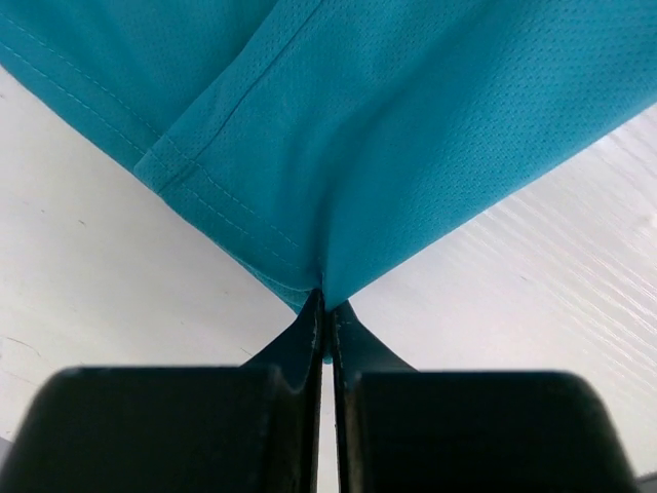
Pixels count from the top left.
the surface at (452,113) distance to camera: 111 millimeters
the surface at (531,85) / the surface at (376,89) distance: 42 millimeters
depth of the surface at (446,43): 108 millimeters
